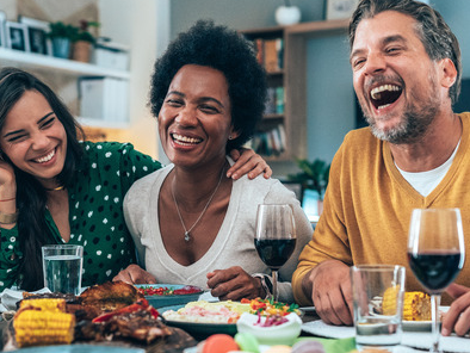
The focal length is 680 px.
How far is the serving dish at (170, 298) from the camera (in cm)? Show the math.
Endpoints: (139, 290), (204, 290)
Physical size ~ 14.5 cm
Size in the image = 204 - 139 = 65 px
Depth = focal length * physical size / size in the image = 680 * 14.5 / 65 = 151.7 cm
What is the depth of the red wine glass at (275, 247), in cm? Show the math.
Endpoints: (275, 203), (275, 301)
Physical size ~ 21.7 cm
Size in the image = 301 - 203 = 98 px
Depth = focal length * physical size / size in the image = 680 * 21.7 / 98 = 150.6 cm
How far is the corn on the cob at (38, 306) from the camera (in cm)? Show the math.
Endpoints: (19, 306), (66, 305)
Physical size ~ 8.0 cm
Size in the image = sqrt((66 - 19)**2 + (306 - 305)**2) = 47 px
Depth = focal length * physical size / size in the image = 680 * 8.0 / 47 = 115.7 cm
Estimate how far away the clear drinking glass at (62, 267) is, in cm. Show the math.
Endpoints: (62, 244), (62, 294)
Physical size ~ 11.6 cm
Size in the image = 294 - 244 = 50 px
Depth = focal length * physical size / size in the image = 680 * 11.6 / 50 = 157.8 cm
